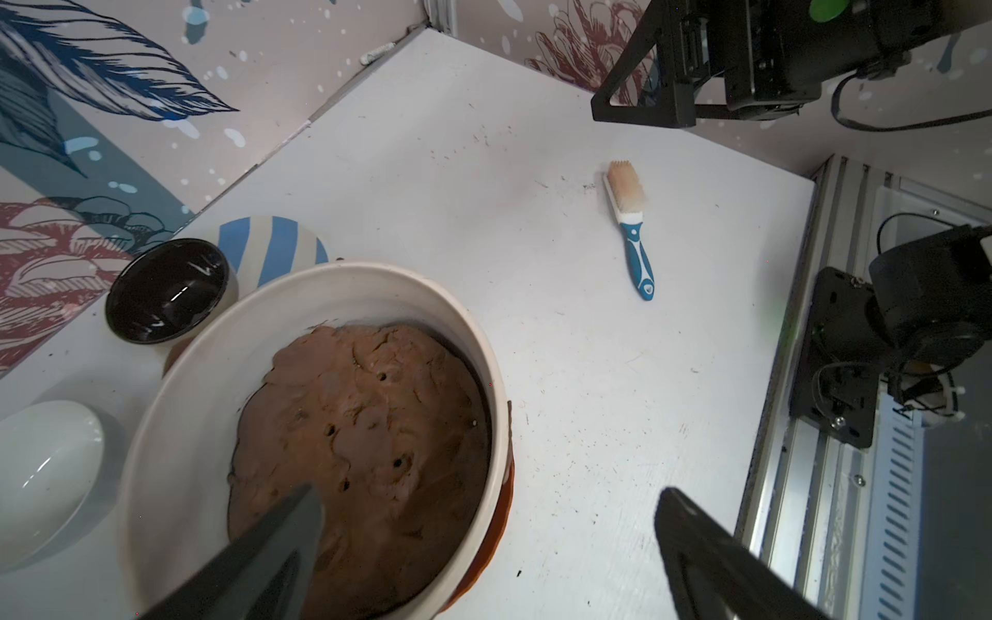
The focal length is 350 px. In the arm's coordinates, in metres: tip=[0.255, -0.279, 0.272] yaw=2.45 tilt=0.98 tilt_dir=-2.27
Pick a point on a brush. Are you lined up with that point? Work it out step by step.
Brush: pixel (625, 190)
Spot straight below the gripper: (489, 504)
Gap right in the image ≈ 0.181 m
Gap up in the image ≈ 0.338 m
Image right, in the arm's axes = (cos(yaw), sin(yaw)) = (cos(2.45), sin(2.45)) = (-0.770, 0.638)
Image up, in the arm's axes = (-sin(yaw), cos(yaw)) = (-0.638, -0.770)
Move = gap right × image right + gap up × image up = 0.181 × (-0.770, 0.638) + 0.338 × (-0.638, -0.770) = (-0.355, -0.145) m
New position = tip + move = (0.255, -0.279) + (-0.355, -0.145) = (-0.100, -0.424) m
Distance to move = √((-0.355)² + (-0.145)²) = 0.383 m
Lined up (within 0.02 m)? 0.383 ≥ 0.02, so no
